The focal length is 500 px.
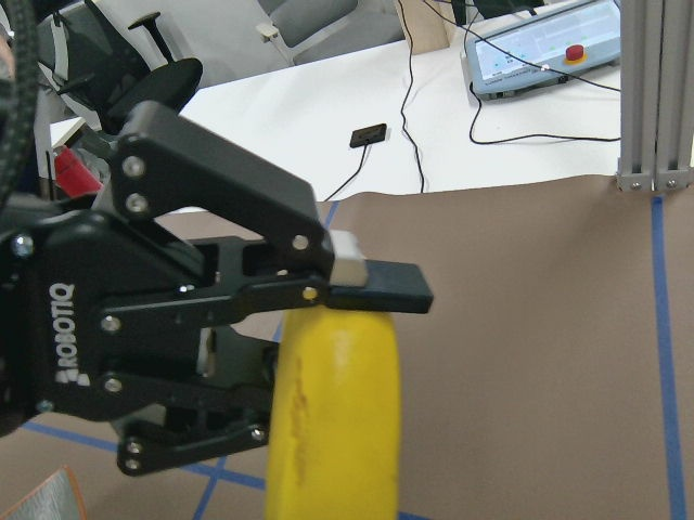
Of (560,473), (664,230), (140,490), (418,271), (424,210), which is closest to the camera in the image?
(418,271)

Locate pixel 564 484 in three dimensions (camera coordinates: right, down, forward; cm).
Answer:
(16.8, 17.5, 38.5)

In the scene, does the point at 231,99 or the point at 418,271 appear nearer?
the point at 418,271

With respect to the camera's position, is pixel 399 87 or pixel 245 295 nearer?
pixel 245 295

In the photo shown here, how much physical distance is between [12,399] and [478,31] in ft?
3.754

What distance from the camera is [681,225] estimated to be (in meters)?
0.492

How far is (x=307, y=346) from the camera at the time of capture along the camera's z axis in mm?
161

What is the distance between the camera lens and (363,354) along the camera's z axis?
0.158 m

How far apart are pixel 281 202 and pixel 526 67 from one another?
897 millimetres

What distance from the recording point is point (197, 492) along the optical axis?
0.506 m

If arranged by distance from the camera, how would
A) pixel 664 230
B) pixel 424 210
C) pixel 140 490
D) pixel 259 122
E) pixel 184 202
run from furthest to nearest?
1. pixel 259 122
2. pixel 424 210
3. pixel 140 490
4. pixel 664 230
5. pixel 184 202

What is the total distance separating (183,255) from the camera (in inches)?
6.55

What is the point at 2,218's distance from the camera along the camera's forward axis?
0.156 m

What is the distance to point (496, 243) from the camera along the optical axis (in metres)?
0.568

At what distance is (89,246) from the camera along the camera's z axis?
15.1cm

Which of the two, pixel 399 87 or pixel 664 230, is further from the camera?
pixel 399 87

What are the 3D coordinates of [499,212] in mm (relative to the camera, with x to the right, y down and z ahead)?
(181, -54, 596)

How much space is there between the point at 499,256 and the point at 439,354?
0.443 feet

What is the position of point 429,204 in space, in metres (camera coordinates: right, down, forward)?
(0.108, -0.071, 0.653)

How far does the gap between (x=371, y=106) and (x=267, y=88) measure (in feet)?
1.352

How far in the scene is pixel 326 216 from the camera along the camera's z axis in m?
0.720

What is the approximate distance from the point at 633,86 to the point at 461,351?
292 mm

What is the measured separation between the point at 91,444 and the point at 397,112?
2.616ft
